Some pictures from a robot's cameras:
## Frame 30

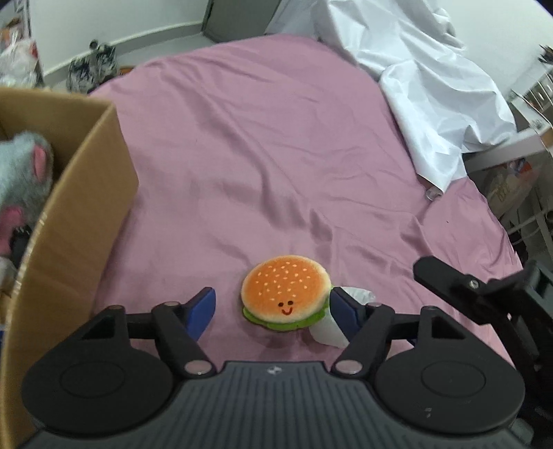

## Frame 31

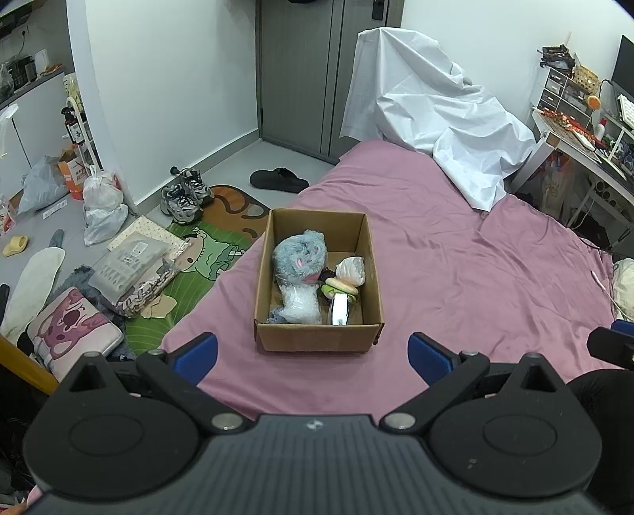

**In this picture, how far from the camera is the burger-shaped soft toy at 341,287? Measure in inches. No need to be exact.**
15

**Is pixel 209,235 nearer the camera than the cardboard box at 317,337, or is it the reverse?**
cardboard box at 317,337

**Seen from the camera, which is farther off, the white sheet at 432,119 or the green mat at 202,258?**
green mat

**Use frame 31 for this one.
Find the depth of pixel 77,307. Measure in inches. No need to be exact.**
31

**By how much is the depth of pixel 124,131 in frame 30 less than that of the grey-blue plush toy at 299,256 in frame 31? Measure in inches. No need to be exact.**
9

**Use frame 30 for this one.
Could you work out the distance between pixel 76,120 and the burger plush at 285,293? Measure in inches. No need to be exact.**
6

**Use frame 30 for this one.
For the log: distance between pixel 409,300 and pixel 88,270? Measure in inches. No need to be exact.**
10

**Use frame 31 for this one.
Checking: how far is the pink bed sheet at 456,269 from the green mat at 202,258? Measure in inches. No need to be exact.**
35

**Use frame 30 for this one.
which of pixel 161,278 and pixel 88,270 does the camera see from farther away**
pixel 161,278

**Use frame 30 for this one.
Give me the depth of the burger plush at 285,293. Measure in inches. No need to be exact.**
6

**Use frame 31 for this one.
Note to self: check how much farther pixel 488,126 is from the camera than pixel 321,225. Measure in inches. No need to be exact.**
10

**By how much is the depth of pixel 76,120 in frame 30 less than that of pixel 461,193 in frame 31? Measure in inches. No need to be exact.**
21

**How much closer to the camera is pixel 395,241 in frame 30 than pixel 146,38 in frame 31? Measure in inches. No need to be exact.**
20

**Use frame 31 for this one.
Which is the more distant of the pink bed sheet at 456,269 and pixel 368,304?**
pink bed sheet at 456,269

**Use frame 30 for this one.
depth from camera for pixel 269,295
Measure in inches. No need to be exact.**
6

